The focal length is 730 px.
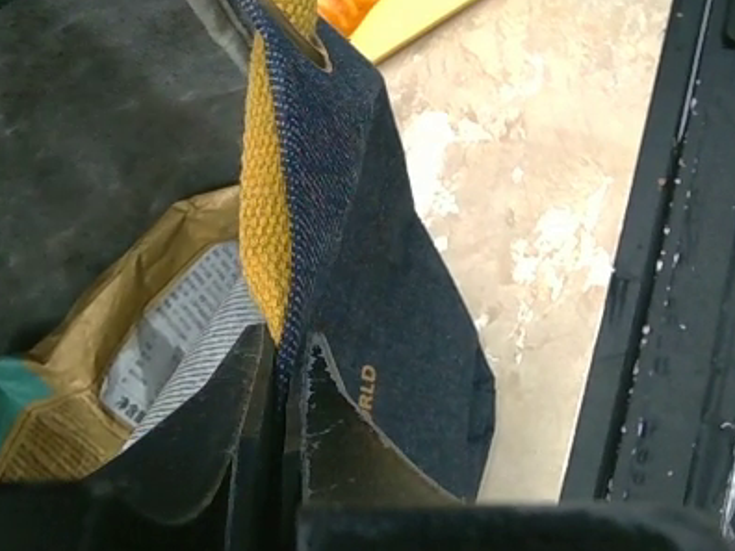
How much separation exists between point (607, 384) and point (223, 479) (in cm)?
40.3

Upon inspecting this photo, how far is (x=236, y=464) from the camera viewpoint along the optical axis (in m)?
0.082

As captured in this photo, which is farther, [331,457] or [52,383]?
[52,383]

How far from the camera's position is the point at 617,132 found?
0.484 m

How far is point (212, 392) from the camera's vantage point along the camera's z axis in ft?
0.347

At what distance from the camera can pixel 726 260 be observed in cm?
45.0

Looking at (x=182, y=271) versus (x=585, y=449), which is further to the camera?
(x=585, y=449)

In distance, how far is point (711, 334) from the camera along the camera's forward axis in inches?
17.34

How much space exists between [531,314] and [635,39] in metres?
0.208

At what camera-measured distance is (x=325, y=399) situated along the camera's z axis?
104 millimetres

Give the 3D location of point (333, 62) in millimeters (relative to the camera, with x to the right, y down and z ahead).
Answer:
(-7, -45, 151)

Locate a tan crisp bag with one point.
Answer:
[119, 366]

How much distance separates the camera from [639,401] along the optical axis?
43.8 cm

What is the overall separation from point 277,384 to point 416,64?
0.440 meters

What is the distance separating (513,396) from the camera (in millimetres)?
451

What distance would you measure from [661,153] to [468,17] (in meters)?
0.166

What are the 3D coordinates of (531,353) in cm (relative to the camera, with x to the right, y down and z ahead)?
(10.1, 4.7, 45.6)

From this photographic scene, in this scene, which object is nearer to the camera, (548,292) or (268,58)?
(268,58)
